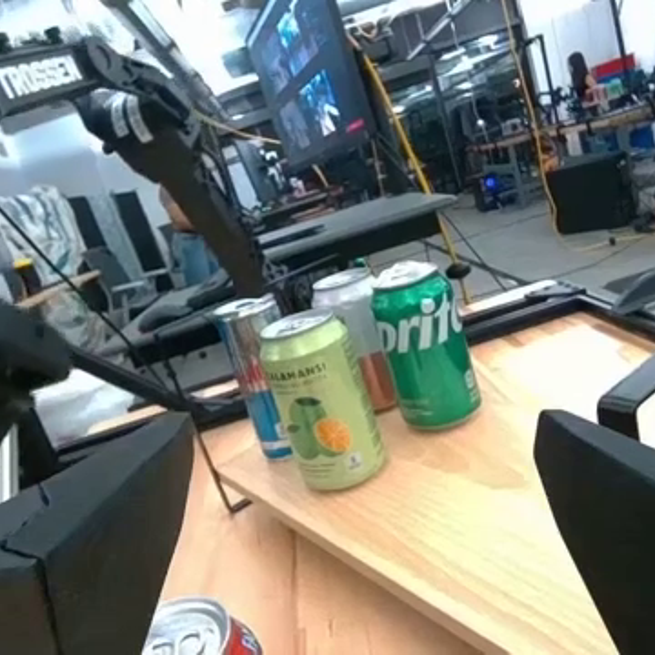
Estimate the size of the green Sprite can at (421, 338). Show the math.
Physical size: about 13.5 cm
Endpoints: (402, 263), (445, 428)
Size in pixels = sqrt((445 - 402)^2 + (428 - 263)^2) = 171 px
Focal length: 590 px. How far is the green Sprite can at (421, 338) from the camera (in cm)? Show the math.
Depth = focal length * physical size / size in pixels = 590 * 13.5 / 171 = 46.6 cm
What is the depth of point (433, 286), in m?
0.443
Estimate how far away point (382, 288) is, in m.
0.449
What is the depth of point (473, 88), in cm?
479.1
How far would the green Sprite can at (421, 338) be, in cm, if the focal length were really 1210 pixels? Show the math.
Depth = focal length * physical size / size in pixels = 1210 * 13.5 / 171 = 95.5 cm
